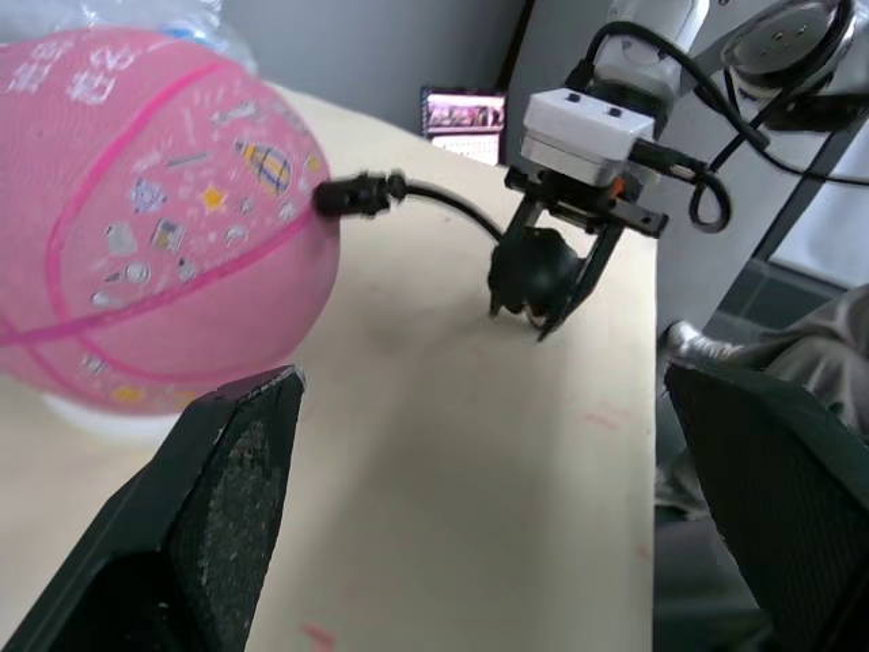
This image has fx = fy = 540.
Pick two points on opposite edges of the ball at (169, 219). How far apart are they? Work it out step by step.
True span ≈ 14.9 cm
Endpoints: (169, 37), (169, 412)
Apparent span = 412 - 37 = 375 px
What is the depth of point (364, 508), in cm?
25.7
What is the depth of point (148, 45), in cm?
19.7
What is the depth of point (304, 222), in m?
0.227
